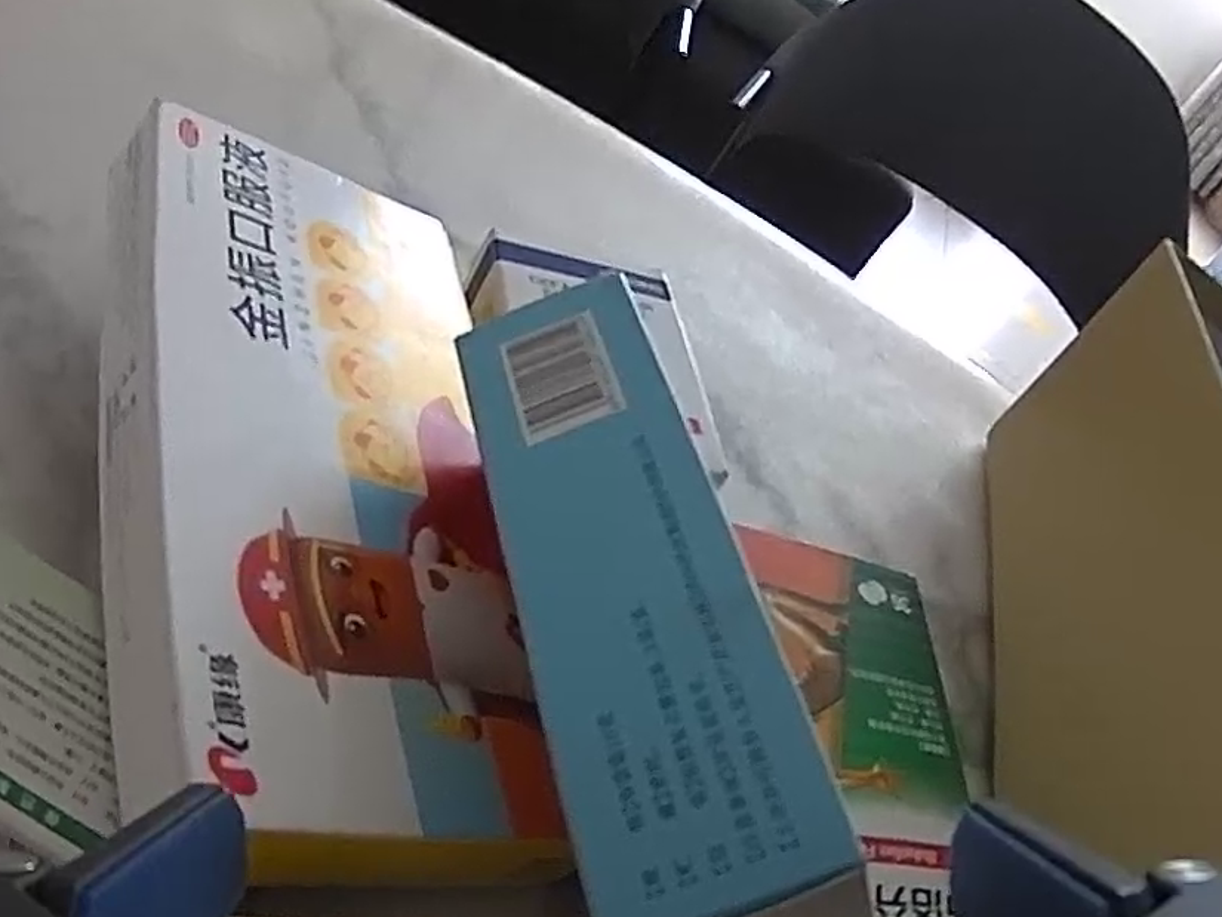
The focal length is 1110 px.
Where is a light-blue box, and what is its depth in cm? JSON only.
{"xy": [719, 854], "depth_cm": 15.1}
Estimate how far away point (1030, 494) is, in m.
0.369
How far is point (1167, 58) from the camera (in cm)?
392.3
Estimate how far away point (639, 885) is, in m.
0.152
